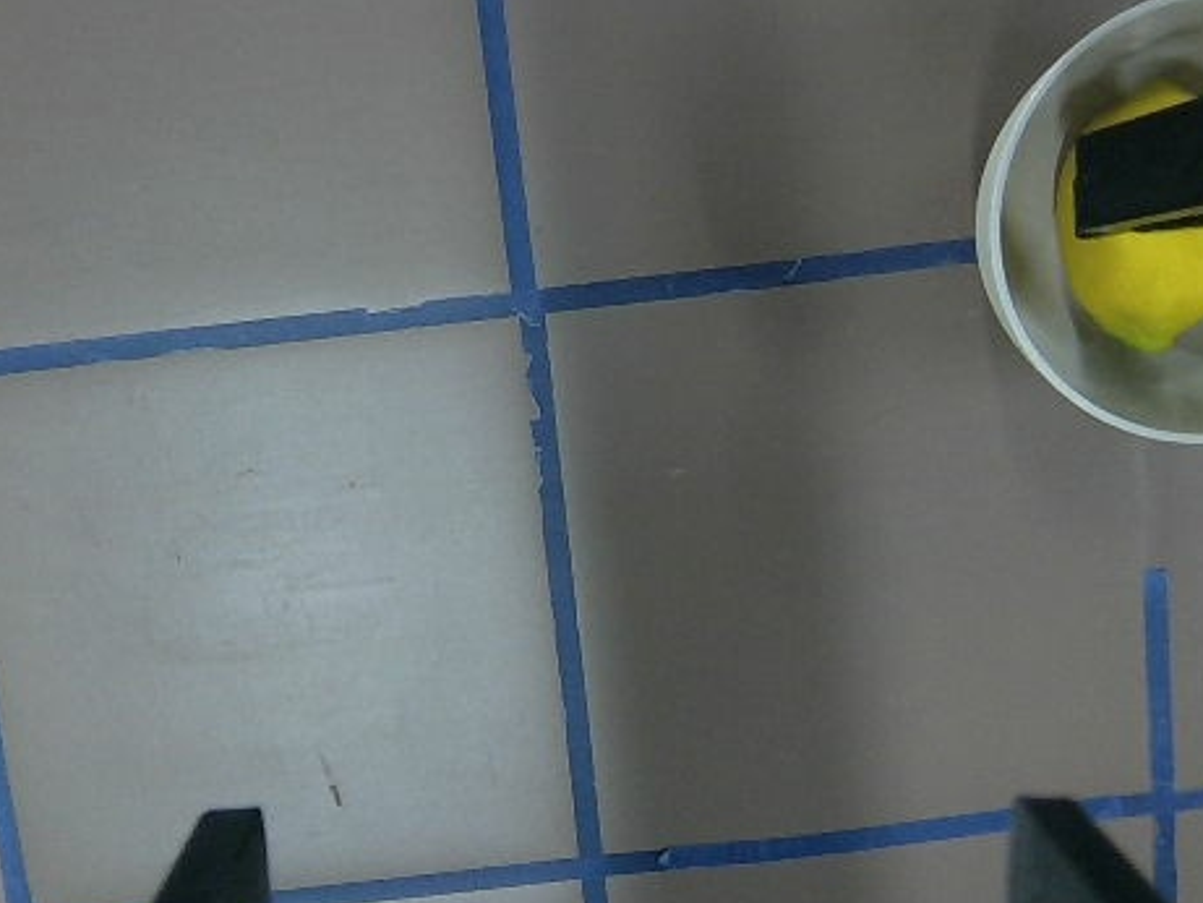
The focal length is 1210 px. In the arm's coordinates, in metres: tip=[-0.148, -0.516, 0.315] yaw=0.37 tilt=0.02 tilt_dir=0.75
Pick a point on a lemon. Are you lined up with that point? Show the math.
Lemon: pixel (1146, 285)
Spot straight below the gripper: (562, 452)
Error right in the image ≈ 0.202 m
Error up in the image ≈ 0.063 m
Image right, in the arm's axes = (cos(yaw), sin(yaw)) = (cos(0.37), sin(0.37)) = (0.932, 0.362)
Image up, in the arm's axes = (-sin(yaw), cos(yaw)) = (-0.362, 0.932)
Move = error right * image right + error up * image up = 0.202 * (0.932, 0.362) + 0.063 * (-0.362, 0.932) = (0.165, 0.132) m
New position = tip + move = (-0.148, -0.516) + (0.165, 0.132) = (0.017, -0.384) m
Distance to move = sqrt(0.165^2 + 0.132^2) = 0.211 m
Lined up (within 0.02 m)? 0.211 >= 0.02, so no
